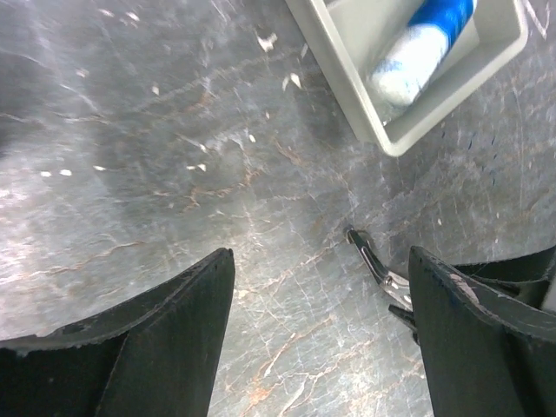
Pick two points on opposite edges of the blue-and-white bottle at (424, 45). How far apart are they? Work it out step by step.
Actual size ≈ 2.9 cm
Edges: (403, 31), (444, 59)
Size in the image = √((444 − 403)² + (59 − 31)²) = 50 px
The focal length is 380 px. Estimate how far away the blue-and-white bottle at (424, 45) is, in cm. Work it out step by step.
Depth = focal length × actual size / size in the image = 380 × 2.9 / 50 = 22.0 cm
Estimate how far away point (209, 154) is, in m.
0.20
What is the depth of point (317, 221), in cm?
24.1
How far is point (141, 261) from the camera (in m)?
0.19
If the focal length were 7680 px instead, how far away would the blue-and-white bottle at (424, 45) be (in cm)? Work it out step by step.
Depth = focal length × actual size / size in the image = 7680 × 2.9 / 50 = 445.4 cm
